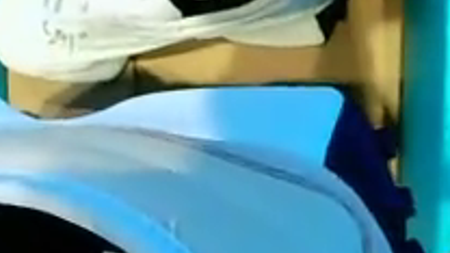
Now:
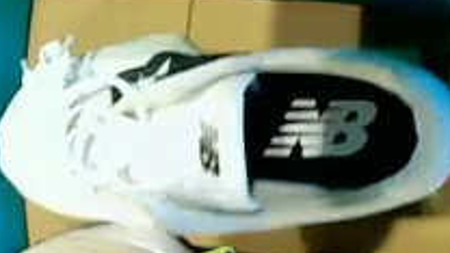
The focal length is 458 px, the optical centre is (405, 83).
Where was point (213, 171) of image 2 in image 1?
out of view
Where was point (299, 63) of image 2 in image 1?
out of view
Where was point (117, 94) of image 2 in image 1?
out of view
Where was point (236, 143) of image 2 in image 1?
out of view
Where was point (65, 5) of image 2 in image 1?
out of view
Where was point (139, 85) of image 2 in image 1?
out of view
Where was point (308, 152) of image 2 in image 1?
out of view
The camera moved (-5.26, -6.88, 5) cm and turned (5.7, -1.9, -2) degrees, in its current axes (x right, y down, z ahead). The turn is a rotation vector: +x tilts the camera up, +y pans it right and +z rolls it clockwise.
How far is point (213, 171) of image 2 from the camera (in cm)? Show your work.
Same point in image 1: out of view, so can't triangulate
Depth ~ 16.6 cm
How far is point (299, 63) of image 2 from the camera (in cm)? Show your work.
Same point in image 1: out of view, so can't triangulate
Depth ~ 19.0 cm
